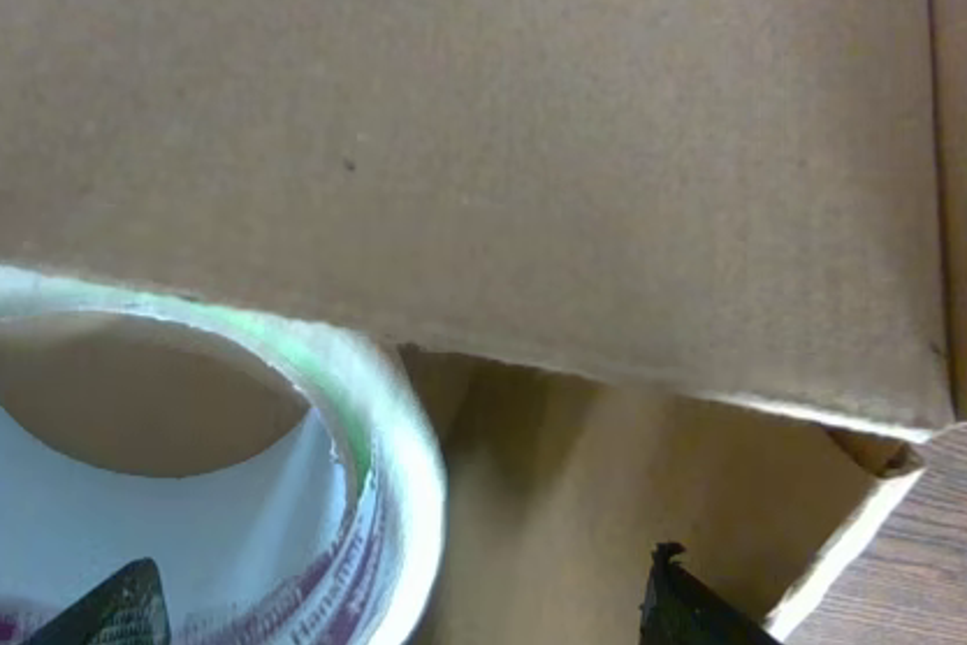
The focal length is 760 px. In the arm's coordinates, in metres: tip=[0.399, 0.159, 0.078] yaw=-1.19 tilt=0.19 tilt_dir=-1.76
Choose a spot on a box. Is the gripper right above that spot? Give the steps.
Box: pixel (720, 151)
Spot straight below the gripper: (392, 538)
Gap right in the picture ≈ 0.029 m
Gap up in the picture ≈ 0.057 m
Picture right, in the arm's axes = (cos(yaw), sin(yaw)) = (cos(-1.19), sin(-1.19)) = (0.372, -0.928)
Picture up, in the arm's axes = (-sin(yaw), cos(yaw)) = (0.928, 0.372)
Move = gap right × picture right + gap up × picture up = 0.029 × (0.372, -0.928) + 0.057 × (0.928, 0.372) = (0.064, -0.006) m
Target = tip + move = (0.399, 0.159) + (0.064, -0.006) = (0.463, 0.153) m
Distance to move = √(0.064² + (-0.006)²) = 0.064 m
Lined up (within 0.02 m)? 0.064 ≥ 0.02, so no
